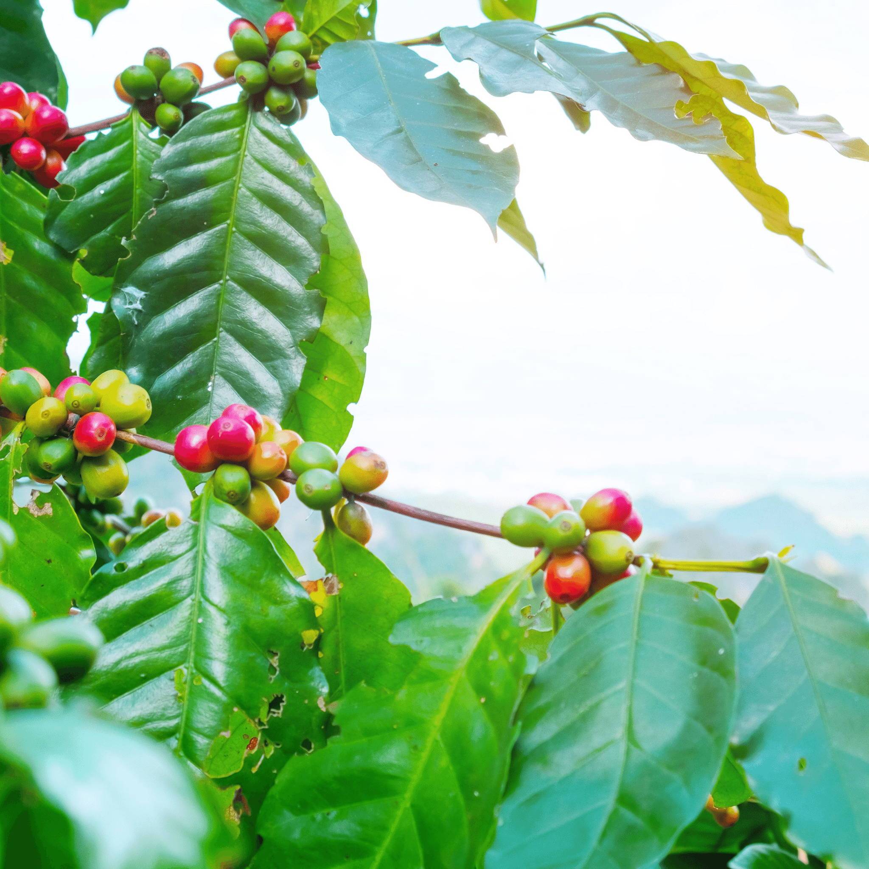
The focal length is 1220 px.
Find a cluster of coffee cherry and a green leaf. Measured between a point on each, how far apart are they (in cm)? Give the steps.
Cluster of coffee cherry: at (577, 539), depth ~ 34.0 cm
Green leaf: at (222, 271), depth ~ 44.9 cm
Difference across the image ~ 14.7 cm
Depth difference = 44.9 - 34.0 = 10.9 cm
Distance = sqrt(difference across the image**2 + depth difference**2) = sqrt(14.7**2 + 10.9**2) = 18.3 cm
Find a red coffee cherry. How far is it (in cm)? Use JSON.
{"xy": [606, 510], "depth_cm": 34.5}
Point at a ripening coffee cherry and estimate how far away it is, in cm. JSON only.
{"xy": [64, 645], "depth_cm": 22.8}
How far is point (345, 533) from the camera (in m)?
0.375
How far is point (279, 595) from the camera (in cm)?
35.8
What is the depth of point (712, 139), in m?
0.397
